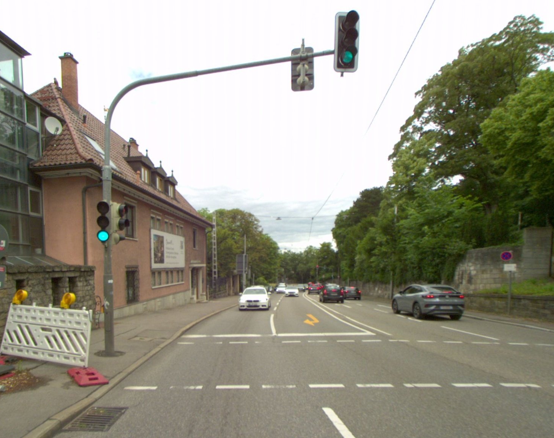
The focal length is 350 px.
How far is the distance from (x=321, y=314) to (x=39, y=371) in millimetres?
14660

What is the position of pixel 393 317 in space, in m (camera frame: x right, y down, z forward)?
(5.58, 4.88, 17.24)

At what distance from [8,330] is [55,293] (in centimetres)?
249

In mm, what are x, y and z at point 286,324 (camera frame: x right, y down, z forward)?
(324, 4307, 13811)

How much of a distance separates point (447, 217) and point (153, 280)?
19.9 meters

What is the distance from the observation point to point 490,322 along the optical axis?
1553 cm

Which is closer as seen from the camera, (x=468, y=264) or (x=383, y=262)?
(x=468, y=264)

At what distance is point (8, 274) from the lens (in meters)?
6.07

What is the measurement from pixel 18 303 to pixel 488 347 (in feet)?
36.2

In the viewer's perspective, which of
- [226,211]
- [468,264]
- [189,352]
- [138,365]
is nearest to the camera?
[138,365]

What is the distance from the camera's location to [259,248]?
54582 mm

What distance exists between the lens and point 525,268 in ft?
62.8

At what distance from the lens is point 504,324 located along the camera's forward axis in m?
14.7

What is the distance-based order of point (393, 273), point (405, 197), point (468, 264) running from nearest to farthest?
1. point (468, 264)
2. point (393, 273)
3. point (405, 197)

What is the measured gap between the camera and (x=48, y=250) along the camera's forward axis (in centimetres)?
1156

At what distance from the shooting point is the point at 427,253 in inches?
997

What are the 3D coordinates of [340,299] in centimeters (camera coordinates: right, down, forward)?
(495, 657, 2798)

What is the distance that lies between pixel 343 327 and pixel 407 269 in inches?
764

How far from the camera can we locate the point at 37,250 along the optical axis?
11.6 meters

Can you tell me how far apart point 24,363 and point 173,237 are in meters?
15.4

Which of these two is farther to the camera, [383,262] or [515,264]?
[383,262]

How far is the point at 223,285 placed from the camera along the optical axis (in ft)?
120

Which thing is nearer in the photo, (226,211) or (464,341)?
(464,341)
